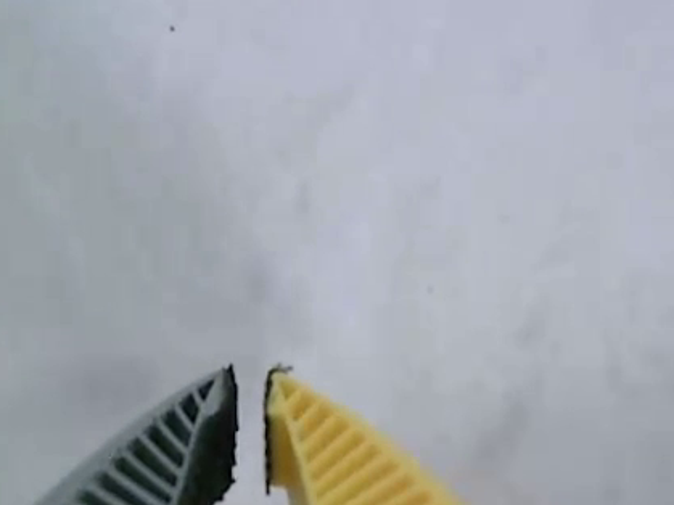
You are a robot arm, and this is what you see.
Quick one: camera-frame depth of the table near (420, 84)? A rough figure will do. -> 15 centimeters
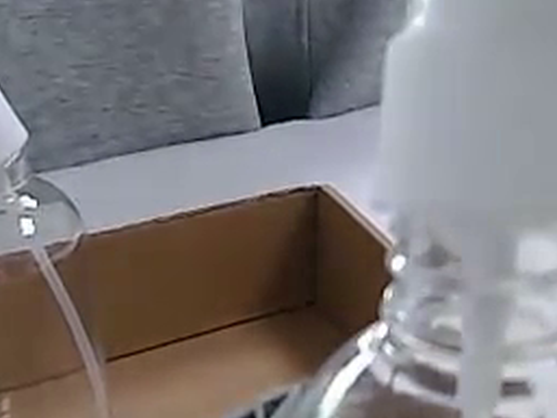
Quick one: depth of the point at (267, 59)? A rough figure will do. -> 60 centimeters
